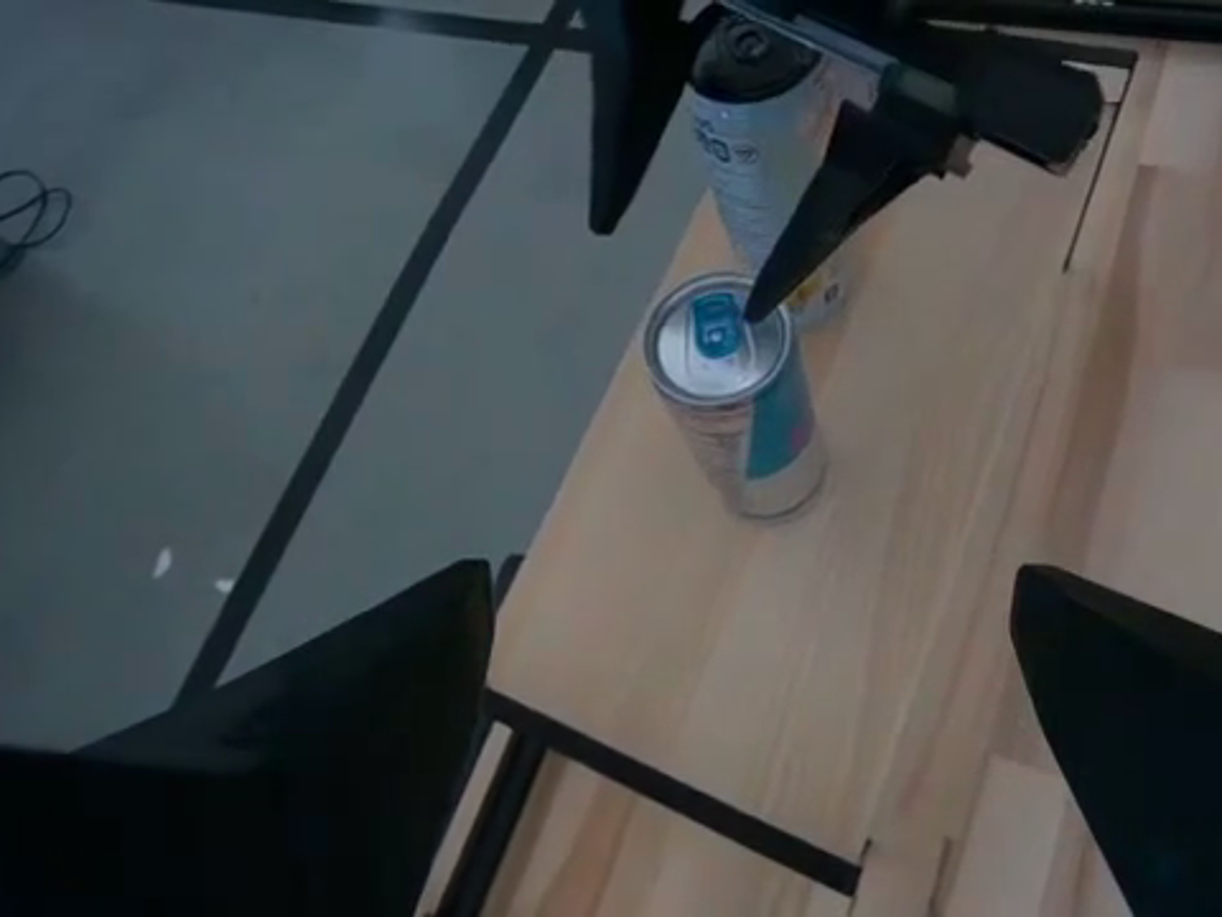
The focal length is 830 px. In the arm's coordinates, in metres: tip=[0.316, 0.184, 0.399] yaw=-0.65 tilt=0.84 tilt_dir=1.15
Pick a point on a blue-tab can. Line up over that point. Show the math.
Blue-tab can: pixel (726, 365)
Spot straight below the gripper: (884, 787)
Offset right in the image ≈ -0.033 m
Offset up in the image ≈ 0.122 m
Image right, in the arm's axes = (cos(yaw), sin(yaw)) = (cos(-0.65), sin(-0.65)) = (0.796, -0.605)
Image up, in the arm's axes = (-sin(yaw), cos(yaw)) = (0.605, 0.796)
Move = offset right * image right + offset up * image up = -0.033 * (0.796, -0.605) + 0.122 * (0.605, 0.796) = (0.048, 0.117) m
Goal = tip + move = (0.316, 0.184) + (0.048, 0.117) = (0.364, 0.301) m
Distance to move = sqrt(0.048^2 + 0.117^2) = 0.126 m
Lined up before moving (within 0.02 m)? 0.126 >= 0.02, so no
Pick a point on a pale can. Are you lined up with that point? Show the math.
Pale can: pixel (765, 80)
Spot straight below the gripper: (884, 787)
Offset right in the image ≈ -0.011 m
Offset up in the image ≈ 0.218 m
Image right, in the arm's axes = (cos(yaw), sin(yaw)) = (cos(-0.65), sin(-0.65)) = (0.796, -0.605)
Image up, in the arm's axes = (-sin(yaw), cos(yaw)) = (0.605, 0.796)
Move = offset right * image right + offset up * image up = -0.011 * (0.796, -0.605) + 0.218 * (0.605, 0.796) = (0.123, 0.180) m
Goal = tip + move = (0.316, 0.184) + (0.123, 0.180) = (0.439, 0.364) m
Distance to move = sqrt(0.123^2 + 0.180^2) = 0.218 m
Lined up (within 0.02 m)? 0.218 >= 0.02, so no
